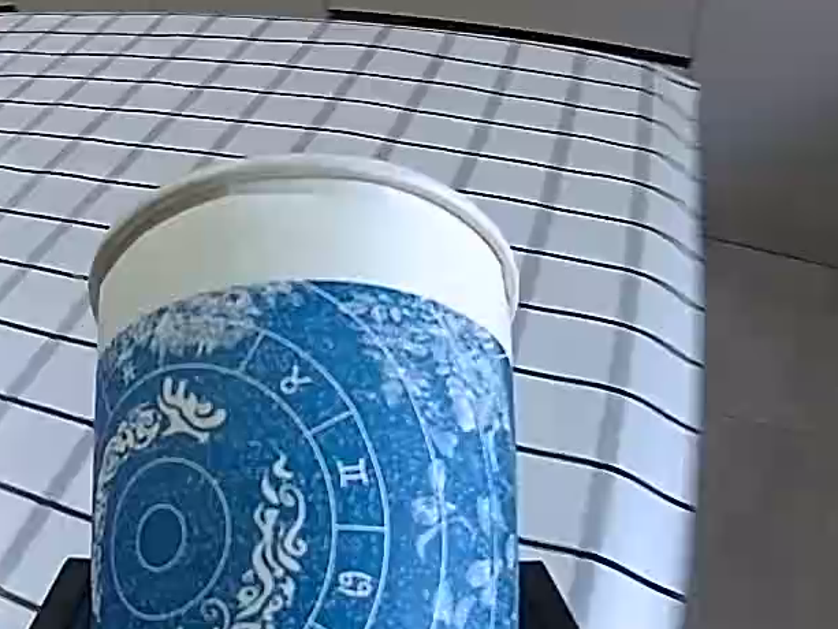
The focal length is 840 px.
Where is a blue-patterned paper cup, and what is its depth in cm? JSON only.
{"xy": [306, 514], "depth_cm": 9.0}
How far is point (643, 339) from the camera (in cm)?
32.8
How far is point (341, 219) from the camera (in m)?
0.104
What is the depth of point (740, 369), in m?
1.442
